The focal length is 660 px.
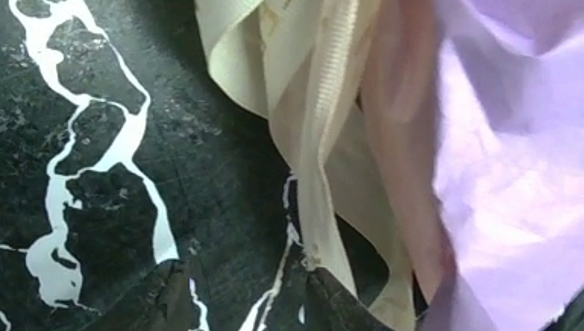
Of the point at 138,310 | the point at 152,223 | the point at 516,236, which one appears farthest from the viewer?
the point at 152,223

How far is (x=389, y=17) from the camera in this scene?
0.13m

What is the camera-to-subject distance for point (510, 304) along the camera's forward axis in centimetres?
13.7

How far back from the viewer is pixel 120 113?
0.472ft

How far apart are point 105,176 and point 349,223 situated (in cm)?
7.9

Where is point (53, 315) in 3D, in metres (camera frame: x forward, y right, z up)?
(0.153, -0.057, -0.036)

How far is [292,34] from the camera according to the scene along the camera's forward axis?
0.455ft

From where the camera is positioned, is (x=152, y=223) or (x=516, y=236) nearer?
(x=516, y=236)

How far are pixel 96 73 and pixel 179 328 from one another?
0.185ft

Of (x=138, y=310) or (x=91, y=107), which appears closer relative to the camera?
(x=138, y=310)

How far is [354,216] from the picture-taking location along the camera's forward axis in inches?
7.54

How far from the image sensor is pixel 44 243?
0.14 m

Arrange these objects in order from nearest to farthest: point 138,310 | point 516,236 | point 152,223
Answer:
point 138,310 → point 516,236 → point 152,223

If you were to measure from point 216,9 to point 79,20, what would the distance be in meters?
0.03

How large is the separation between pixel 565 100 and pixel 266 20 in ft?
0.20

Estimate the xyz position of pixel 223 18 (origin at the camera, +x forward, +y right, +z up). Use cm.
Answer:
(12.1, -1.3, 2.7)

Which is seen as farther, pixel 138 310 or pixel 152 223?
pixel 152 223

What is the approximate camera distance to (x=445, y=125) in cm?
12.5

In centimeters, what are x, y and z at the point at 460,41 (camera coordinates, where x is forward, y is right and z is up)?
(11.9, 3.0, 2.2)

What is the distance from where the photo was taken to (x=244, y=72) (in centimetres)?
14.9

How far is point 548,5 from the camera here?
118 mm

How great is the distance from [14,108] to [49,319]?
5.3cm
